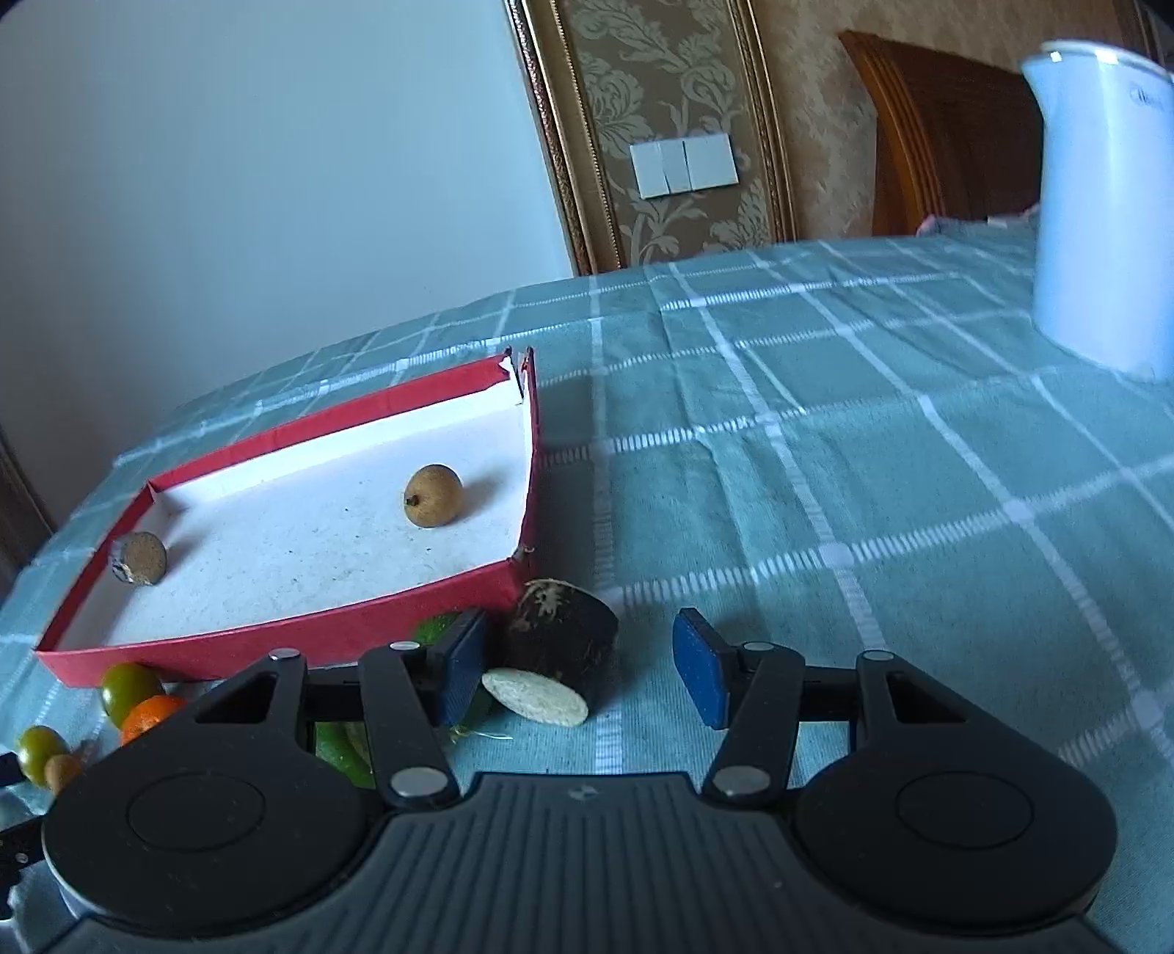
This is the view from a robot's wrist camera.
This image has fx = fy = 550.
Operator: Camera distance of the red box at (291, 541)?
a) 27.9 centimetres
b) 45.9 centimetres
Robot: a) 27.9 centimetres
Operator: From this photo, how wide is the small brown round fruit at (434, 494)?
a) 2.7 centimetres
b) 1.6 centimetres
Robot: a) 2.7 centimetres
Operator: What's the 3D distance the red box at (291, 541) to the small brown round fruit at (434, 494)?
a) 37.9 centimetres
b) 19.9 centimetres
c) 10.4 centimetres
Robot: c) 10.4 centimetres
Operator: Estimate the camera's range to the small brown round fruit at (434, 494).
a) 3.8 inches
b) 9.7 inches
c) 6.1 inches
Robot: b) 9.7 inches
